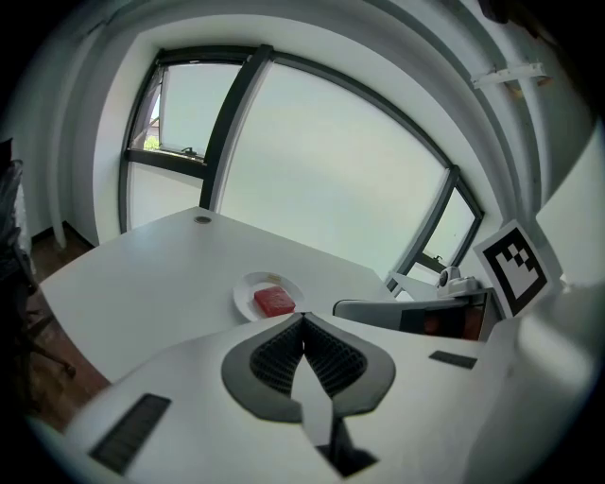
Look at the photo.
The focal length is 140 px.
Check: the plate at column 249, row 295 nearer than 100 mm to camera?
No.

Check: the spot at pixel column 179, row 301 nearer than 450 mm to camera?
Yes.

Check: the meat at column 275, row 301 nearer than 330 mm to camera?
Yes.

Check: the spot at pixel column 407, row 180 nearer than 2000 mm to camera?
Yes.

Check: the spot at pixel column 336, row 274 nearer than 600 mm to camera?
Yes.

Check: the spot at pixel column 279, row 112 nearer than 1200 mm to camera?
Yes.

